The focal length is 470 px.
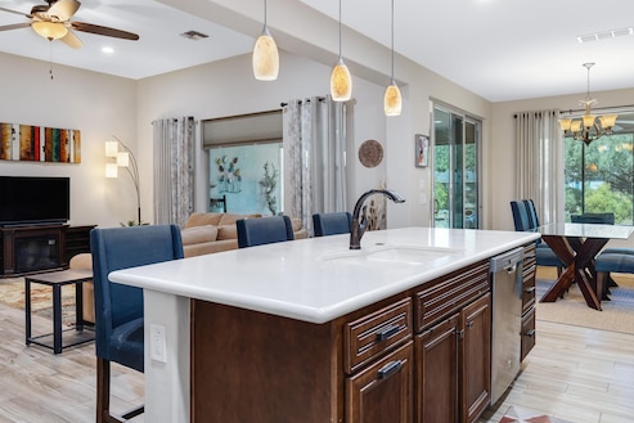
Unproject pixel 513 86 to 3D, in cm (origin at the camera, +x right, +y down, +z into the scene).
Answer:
(280, -177, 652)

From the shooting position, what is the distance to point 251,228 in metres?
2.79

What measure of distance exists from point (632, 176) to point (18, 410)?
7661 millimetres

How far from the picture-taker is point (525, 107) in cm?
741

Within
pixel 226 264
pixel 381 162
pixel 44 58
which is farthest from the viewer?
pixel 44 58

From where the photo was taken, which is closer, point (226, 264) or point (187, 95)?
point (226, 264)

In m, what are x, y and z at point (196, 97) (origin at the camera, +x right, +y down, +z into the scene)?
(-1.92, -1.83, 7.44)

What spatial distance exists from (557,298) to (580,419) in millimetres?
2785

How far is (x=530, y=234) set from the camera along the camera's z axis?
3100mm

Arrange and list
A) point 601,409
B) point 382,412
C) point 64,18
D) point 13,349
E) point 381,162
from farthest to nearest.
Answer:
point 381,162 → point 64,18 → point 13,349 → point 601,409 → point 382,412

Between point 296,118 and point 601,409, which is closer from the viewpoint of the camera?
point 601,409

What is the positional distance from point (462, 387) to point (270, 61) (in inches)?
68.5

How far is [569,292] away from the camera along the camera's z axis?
5.34m

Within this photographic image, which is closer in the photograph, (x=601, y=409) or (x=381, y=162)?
(x=601, y=409)

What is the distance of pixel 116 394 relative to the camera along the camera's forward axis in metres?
2.86

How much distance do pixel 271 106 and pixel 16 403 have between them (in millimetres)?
4735

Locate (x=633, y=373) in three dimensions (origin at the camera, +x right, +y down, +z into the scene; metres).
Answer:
(2.07, 1.06, 3.05)

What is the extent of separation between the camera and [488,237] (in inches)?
116

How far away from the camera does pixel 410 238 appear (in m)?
2.96

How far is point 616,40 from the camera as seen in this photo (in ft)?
14.7

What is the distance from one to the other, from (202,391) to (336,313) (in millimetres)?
644

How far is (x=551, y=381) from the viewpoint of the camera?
2.94 m

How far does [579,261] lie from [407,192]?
6.12 feet
